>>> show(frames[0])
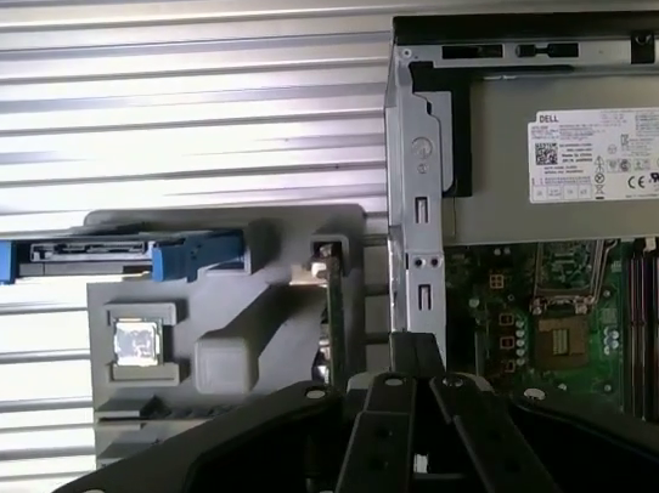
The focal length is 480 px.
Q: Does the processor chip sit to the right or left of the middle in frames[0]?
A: left
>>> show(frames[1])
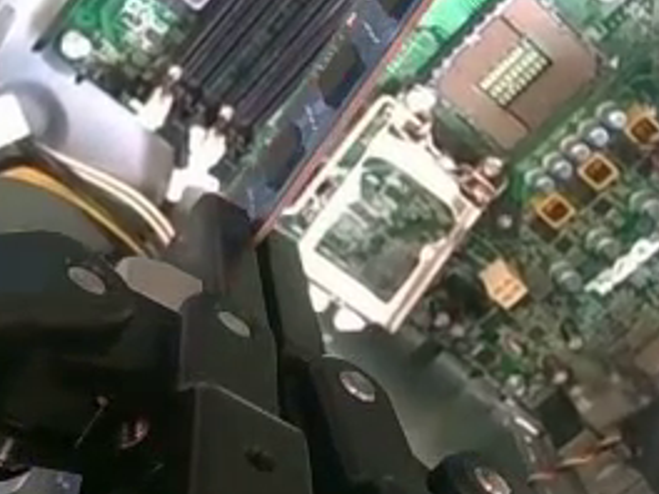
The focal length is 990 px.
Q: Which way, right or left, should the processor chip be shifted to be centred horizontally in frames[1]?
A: left
